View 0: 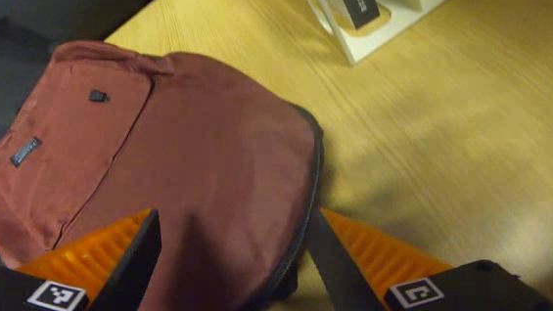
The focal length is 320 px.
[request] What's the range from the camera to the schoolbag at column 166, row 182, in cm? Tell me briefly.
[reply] That's 21.6 centimeters.
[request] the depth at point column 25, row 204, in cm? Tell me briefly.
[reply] Somewhere near 23.6 centimeters.
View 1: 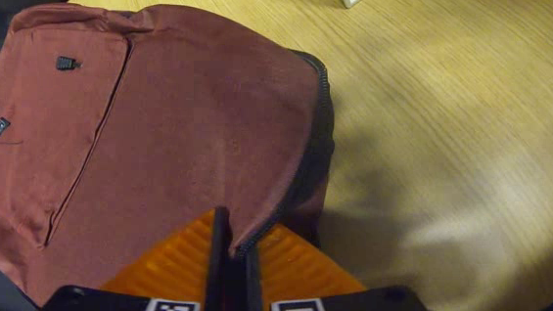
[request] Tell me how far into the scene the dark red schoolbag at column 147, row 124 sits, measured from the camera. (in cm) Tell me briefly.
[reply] Looks like 19.4 centimeters.
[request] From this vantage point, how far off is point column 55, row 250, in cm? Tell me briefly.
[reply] The camera is 17.6 centimeters from point column 55, row 250.
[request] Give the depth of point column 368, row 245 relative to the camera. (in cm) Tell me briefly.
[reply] Approximately 17.9 centimeters.
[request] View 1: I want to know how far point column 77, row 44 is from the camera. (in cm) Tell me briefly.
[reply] It's about 23.2 centimeters away.
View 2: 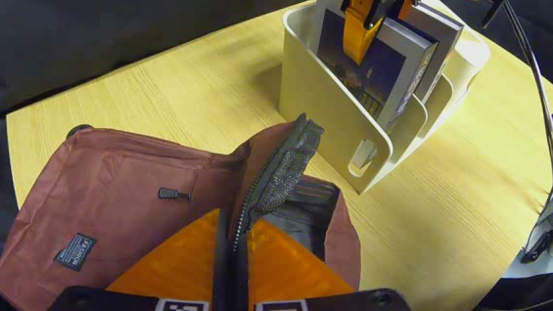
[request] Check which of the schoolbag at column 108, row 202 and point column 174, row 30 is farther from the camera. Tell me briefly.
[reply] point column 174, row 30
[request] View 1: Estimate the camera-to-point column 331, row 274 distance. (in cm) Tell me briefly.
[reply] Approximately 10.2 centimeters.
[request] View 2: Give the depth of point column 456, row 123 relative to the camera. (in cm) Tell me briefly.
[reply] Maybe 54.0 centimeters.
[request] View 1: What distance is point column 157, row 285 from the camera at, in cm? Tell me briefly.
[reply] It's roughly 8.9 centimeters from the lens.
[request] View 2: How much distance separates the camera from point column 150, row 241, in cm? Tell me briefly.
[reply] Around 31.3 centimeters.
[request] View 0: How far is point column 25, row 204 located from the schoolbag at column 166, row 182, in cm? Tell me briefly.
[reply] Around 17.0 centimeters.
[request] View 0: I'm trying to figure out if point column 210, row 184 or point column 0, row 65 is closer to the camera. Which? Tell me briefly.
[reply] Point column 210, row 184, by the look of it.
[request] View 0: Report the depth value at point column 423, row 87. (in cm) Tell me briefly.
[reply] Around 21.7 centimeters.
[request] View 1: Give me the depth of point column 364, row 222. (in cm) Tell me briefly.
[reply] Roughly 18.4 centimeters from the viewpoint.
